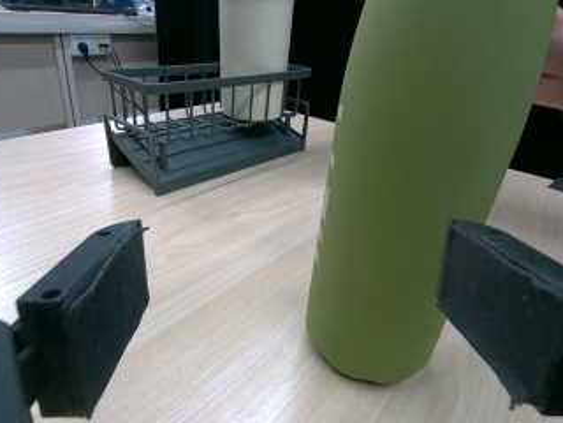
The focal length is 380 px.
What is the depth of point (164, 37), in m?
1.508
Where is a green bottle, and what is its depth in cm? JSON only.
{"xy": [447, 60], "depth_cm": 11.9}
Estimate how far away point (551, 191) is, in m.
0.443
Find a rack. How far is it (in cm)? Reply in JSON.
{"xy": [190, 143], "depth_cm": 42.3}
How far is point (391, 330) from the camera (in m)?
0.170
